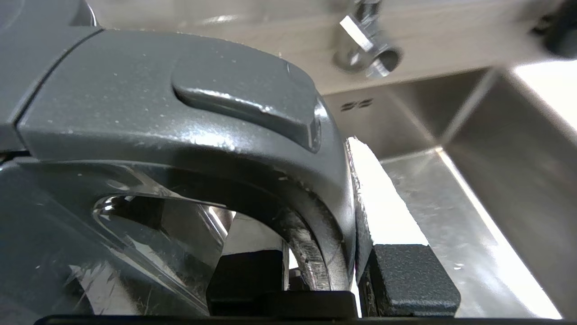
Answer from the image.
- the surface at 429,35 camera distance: 50.4 cm
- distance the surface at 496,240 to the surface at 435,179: 15.2 cm
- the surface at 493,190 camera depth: 53.9 cm
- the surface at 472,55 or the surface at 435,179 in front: the surface at 472,55
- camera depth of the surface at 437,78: 47.0 cm
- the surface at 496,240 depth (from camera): 53.7 cm
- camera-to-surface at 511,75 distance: 47.1 cm
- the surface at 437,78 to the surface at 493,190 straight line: 24.3 cm
